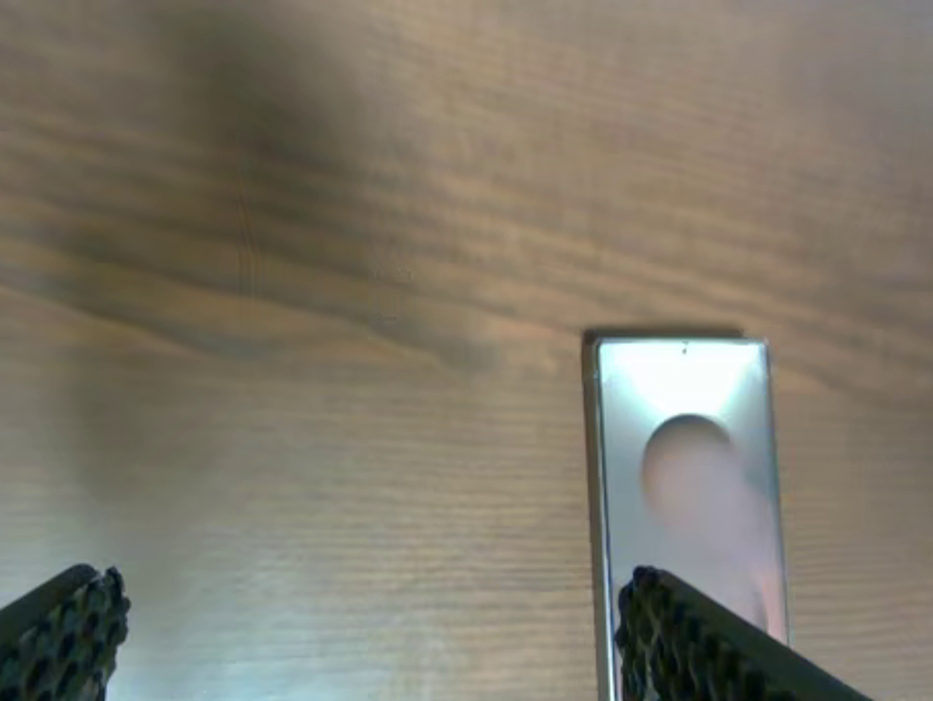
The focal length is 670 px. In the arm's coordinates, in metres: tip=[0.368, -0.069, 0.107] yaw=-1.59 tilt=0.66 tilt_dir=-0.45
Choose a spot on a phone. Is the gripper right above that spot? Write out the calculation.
Phone: at (681, 418)
Going straight down, the gripper lands at: (252, 530)
Error right in the picture ~ 0.153 m
Error up in the picture ~ 0.039 m
Picture right, in the arm's axes = (cos(yaw), sin(yaw)) = (cos(-1.59), sin(-1.59)) = (-0.019, -1.000)
Picture up, in the arm's axes = (-sin(yaw), cos(yaw)) = (1.000, -0.019)
Move = error right * picture right + error up * picture up = 0.153 * (-0.019, -1.000) + 0.039 * (1.000, -0.019) = (0.036, -0.154) m
Goal = tip + move = (0.368, -0.069) + (0.036, -0.154) = (0.404, -0.223) m
Distance to move = sqrt(0.036**2 + (-0.154)**2) = 0.158 m
Lined up (within 0.02 m)? 0.158 >= 0.02, so no
